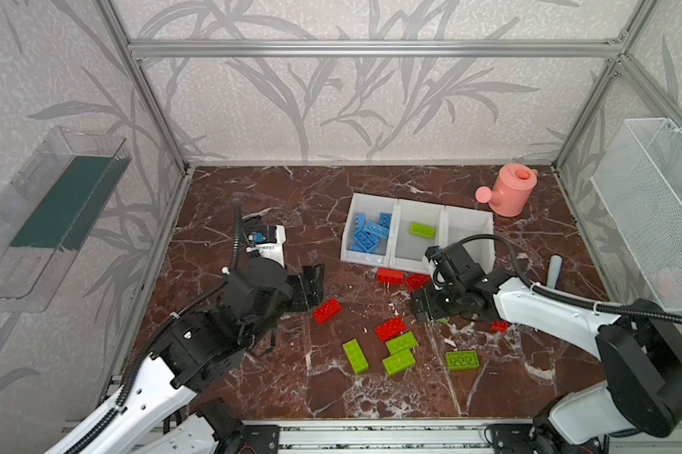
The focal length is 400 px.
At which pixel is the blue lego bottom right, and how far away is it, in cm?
(366, 240), 99.5 cm
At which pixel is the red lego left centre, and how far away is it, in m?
(324, 313), 0.905 m
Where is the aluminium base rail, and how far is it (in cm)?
(307, 449), 76.2 cm
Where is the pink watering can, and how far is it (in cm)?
(510, 196), 104.6 cm
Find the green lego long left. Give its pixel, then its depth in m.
(353, 350), 0.857 m
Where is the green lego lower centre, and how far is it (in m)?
(400, 360), 0.839 m
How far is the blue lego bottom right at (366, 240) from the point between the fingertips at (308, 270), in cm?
30.1
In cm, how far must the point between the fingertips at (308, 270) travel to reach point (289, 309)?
11.6
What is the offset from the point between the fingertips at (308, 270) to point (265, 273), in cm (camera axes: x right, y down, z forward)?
-3.3, -3.3, -20.1
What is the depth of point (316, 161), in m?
1.266
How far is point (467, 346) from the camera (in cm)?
87.9
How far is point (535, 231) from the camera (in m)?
1.075
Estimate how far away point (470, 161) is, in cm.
127.2
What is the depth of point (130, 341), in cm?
90.5
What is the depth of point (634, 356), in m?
0.442
